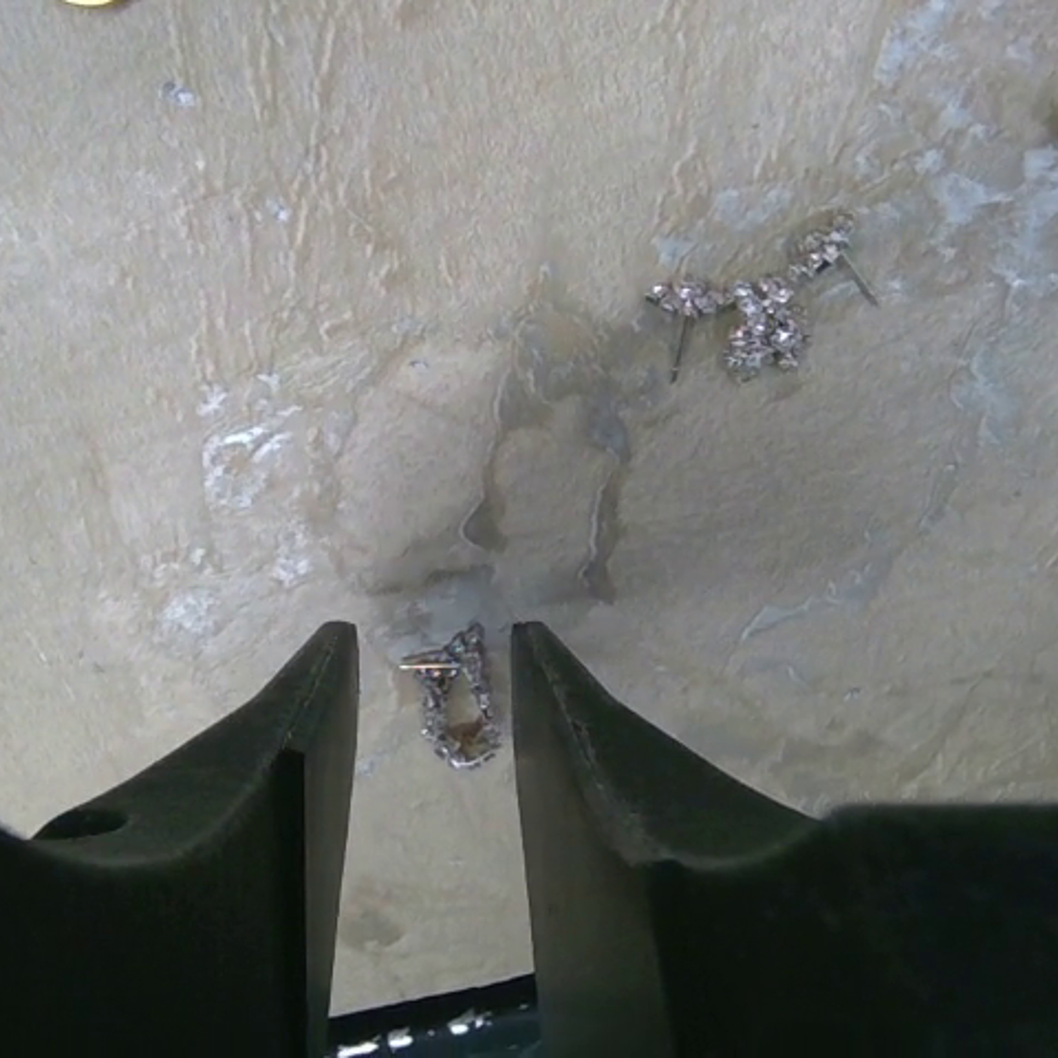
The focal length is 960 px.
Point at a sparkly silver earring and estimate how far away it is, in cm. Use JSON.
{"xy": [468, 739], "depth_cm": 17.4}
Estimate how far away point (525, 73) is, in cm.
12.5
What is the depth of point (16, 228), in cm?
13.8
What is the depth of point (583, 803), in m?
0.080
